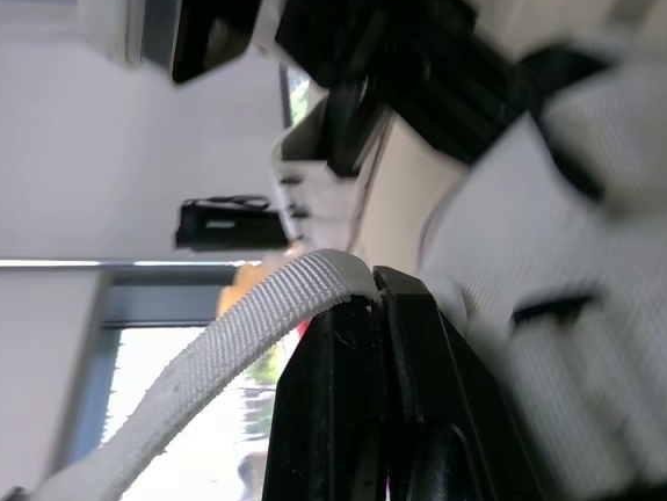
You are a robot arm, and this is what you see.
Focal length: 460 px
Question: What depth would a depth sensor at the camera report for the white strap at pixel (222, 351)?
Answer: 69 millimetres, roughly.

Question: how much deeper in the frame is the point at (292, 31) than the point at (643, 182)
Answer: By about 66 millimetres.

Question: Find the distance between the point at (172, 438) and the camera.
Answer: The depth is 67 millimetres.

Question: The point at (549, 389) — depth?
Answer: It's 67 millimetres away.

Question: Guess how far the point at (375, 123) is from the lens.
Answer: Somewhere near 163 millimetres.

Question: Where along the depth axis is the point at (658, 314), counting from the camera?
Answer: The point at (658, 314) sits about 62 millimetres away.

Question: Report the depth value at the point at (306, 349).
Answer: That's 67 millimetres.

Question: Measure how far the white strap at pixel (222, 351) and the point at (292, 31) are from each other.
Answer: approx 107 millimetres

